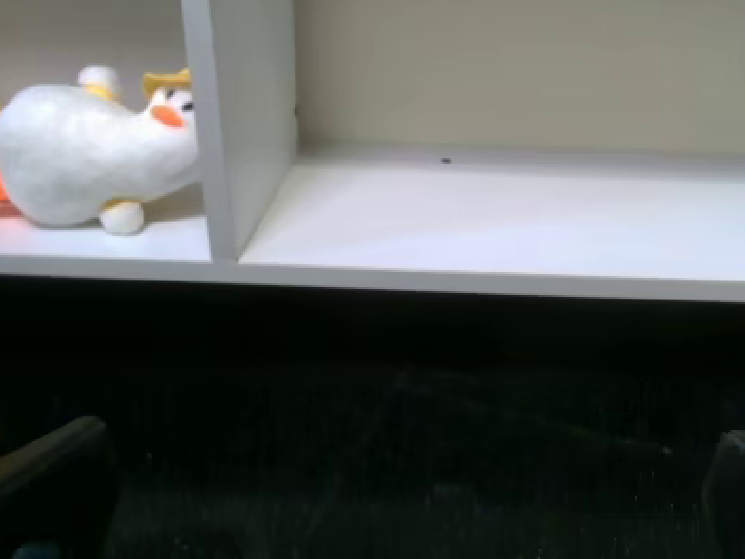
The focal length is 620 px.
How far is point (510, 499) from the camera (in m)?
0.303
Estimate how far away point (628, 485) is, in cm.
31.2
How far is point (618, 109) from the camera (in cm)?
47.0
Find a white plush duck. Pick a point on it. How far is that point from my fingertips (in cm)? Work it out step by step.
Where the fingertips would meet: pixel (414, 435), depth ≈ 9.9 cm
White plush duck: pixel (94, 158), depth ≈ 32.2 cm
Forward = object depth − fingertip depth = 32.2 − 9.9 = 22.3 cm
Right of the fingertips ≈ -16.6 cm
Down from the fingertips ≈ -7.5 cm
Distance = √(forward² + right² + down²) = √(22.3² + (-16.6)² + (-7.5)²) = 28.8 cm
